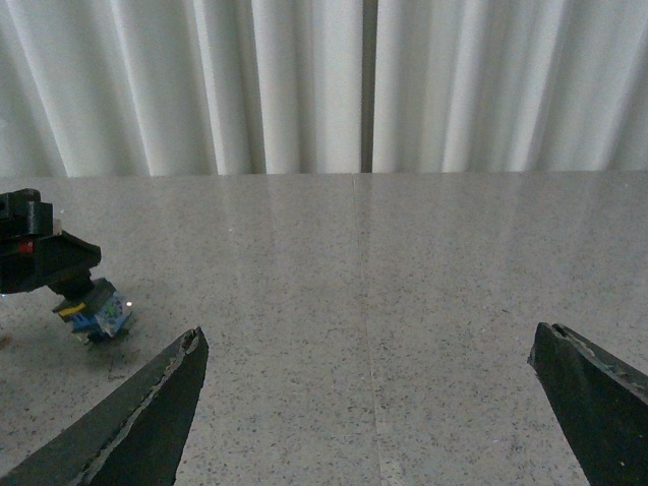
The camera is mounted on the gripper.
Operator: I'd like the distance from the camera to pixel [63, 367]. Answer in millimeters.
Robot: 307
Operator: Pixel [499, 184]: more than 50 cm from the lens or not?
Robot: yep
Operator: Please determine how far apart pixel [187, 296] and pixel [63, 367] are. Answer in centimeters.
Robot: 11.3
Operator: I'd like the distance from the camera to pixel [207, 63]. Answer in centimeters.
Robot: 60.2
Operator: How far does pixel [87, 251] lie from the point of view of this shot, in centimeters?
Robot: 29.2
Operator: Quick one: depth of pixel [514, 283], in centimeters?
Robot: 39.4
